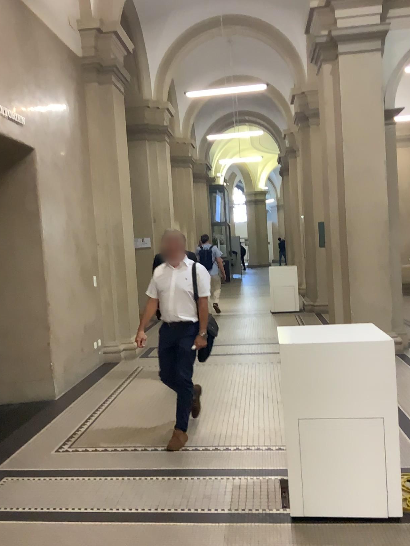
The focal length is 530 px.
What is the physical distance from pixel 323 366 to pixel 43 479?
2137 millimetres

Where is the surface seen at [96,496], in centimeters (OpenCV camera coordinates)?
(-69, 143, 339)

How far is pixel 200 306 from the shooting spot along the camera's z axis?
4.34m

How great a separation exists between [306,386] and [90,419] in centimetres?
265

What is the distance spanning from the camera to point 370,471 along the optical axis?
2.92 m

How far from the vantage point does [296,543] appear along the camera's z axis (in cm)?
275

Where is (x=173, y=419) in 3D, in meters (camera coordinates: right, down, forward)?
(-0.28, 1.29, 4.69)

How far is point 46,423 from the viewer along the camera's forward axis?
4.86 metres

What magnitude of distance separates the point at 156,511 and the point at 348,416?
4.13ft

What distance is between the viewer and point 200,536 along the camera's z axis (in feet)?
9.37

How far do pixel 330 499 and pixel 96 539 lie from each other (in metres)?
1.30

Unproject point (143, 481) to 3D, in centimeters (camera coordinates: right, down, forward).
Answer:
(-41, 140, 358)

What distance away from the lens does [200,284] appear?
4325 mm

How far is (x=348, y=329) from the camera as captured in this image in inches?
127

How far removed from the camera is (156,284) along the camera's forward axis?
442 cm

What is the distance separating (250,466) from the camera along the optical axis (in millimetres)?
3730
